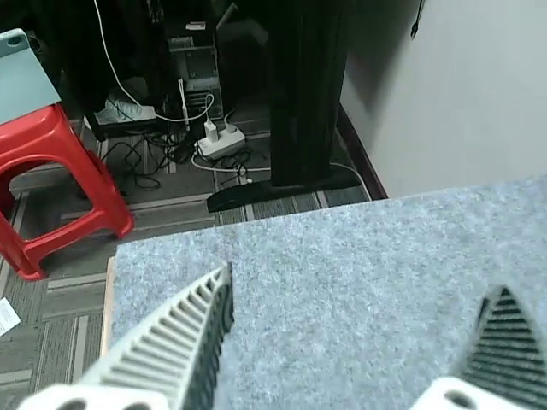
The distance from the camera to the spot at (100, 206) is 1067 mm.
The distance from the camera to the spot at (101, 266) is 1129 mm.
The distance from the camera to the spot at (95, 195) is 1034 mm.
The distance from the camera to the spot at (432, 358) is 312 mm.
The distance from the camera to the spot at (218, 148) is 1350 mm.
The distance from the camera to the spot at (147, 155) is 1381 mm.
